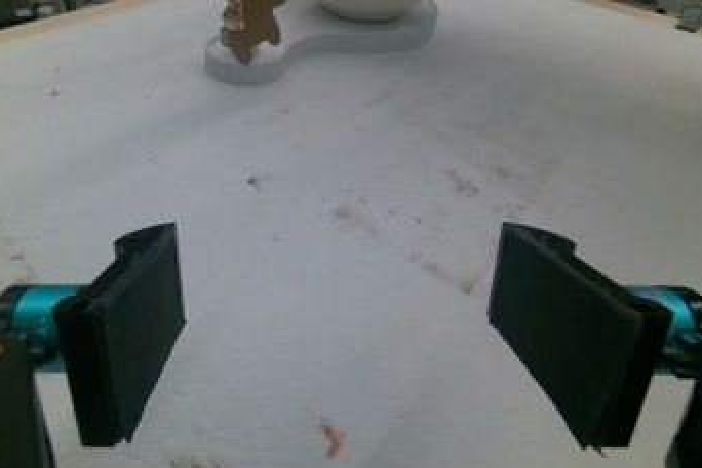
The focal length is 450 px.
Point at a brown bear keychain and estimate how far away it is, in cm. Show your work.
Pixel: (251, 27)
Edges: (220, 31), (280, 31)
Apparent span = 280 − 220 = 60 px
True span ≈ 3.9 cm
Depth = focal length × true span ÷ apparent span = 450 × 3.9 ÷ 60 = 29.2 cm
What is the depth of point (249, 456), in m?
0.142
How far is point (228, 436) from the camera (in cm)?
14.6
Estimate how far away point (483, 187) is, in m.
0.248
